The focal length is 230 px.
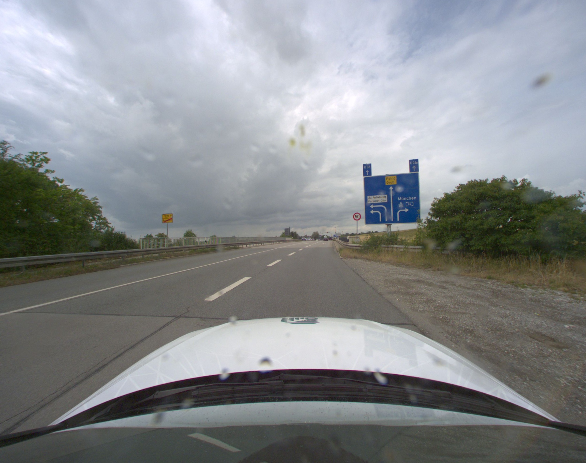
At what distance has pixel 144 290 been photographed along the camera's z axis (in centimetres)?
636

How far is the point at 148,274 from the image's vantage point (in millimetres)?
9134

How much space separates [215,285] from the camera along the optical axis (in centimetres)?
692

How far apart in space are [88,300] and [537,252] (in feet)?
39.7

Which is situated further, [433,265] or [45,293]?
[433,265]

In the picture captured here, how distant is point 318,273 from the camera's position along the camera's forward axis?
862 cm

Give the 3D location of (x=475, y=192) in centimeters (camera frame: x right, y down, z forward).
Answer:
(613, -129, 754)

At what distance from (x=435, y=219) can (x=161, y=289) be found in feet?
34.8

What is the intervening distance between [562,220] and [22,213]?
22212 millimetres

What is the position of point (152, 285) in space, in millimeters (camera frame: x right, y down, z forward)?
(-4203, 1603, 6896)

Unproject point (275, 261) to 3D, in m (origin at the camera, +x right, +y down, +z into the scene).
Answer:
(-0.97, 1.70, 13.00)

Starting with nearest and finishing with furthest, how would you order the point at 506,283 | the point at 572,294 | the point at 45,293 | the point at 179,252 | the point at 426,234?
the point at 572,294, the point at 506,283, the point at 45,293, the point at 426,234, the point at 179,252

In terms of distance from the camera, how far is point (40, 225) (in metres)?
12.3

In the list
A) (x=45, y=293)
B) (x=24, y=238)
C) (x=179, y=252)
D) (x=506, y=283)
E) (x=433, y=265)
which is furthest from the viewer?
(x=179, y=252)

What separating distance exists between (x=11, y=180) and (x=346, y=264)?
1641 centimetres

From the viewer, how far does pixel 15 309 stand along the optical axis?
15.7 ft

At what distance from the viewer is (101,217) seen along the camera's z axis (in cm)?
2342

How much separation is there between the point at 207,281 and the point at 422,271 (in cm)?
740

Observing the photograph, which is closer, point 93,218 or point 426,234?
point 426,234

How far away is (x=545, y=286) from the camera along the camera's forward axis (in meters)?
5.19

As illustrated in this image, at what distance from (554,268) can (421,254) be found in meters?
4.60

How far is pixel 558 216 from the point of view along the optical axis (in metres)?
5.89
